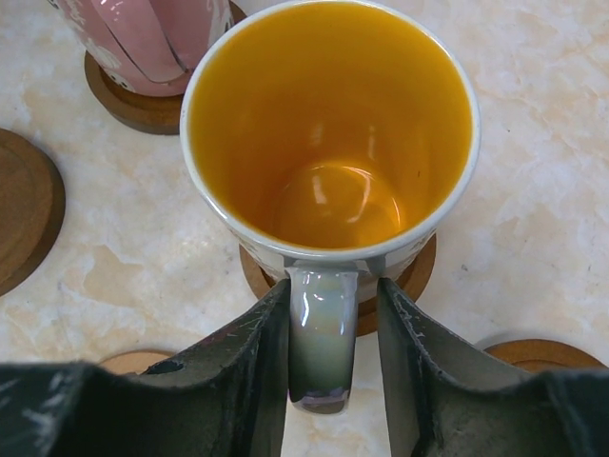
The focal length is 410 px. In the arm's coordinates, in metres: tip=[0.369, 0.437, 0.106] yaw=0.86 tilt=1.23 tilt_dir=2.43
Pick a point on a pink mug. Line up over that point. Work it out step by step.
Pink mug: at (166, 45)
Going straight down, the gripper lands at: (336, 288)
Offset right in the image ≈ -0.088 m
Offset up in the image ≈ 0.126 m
Image right, in the arm's axes = (cos(yaw), sin(yaw)) = (cos(0.86), sin(0.86)) = (0.652, 0.758)
Image up, in the arm's axes = (-sin(yaw), cos(yaw)) = (-0.758, 0.652)
Move = offset right × image right + offset up × image up = -0.088 × (0.652, 0.758) + 0.126 × (-0.758, 0.652) = (-0.153, 0.015) m
New position = tip + move = (0.369, 0.437) + (-0.153, 0.015) = (0.216, 0.452) m
Length of the move = √((-0.153)² + 0.015²) = 0.154 m
Already lined up (within 0.02 m)? 0.154 ≥ 0.02, so no
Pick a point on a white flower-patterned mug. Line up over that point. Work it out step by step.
White flower-patterned mug: at (328, 121)
Going straight down, the gripper lands at: (336, 288)
Offset right in the image ≈ -0.004 m
Offset up in the image ≈ 0.069 m
Image right, in the arm's axes = (cos(yaw), sin(yaw)) = (cos(0.86), sin(0.86)) = (0.652, 0.758)
Image up, in the arm's axes = (-sin(yaw), cos(yaw)) = (-0.758, 0.652)
Move = offset right × image right + offset up × image up = -0.004 × (0.652, 0.758) + 0.069 × (-0.758, 0.652) = (-0.055, 0.042) m
New position = tip + move = (0.369, 0.437) + (-0.055, 0.042) = (0.314, 0.479) m
Length of the move = √((-0.055)² + 0.042²) = 0.069 m
Already lined up (within 0.02 m)? 0.069 ≥ 0.02, so no
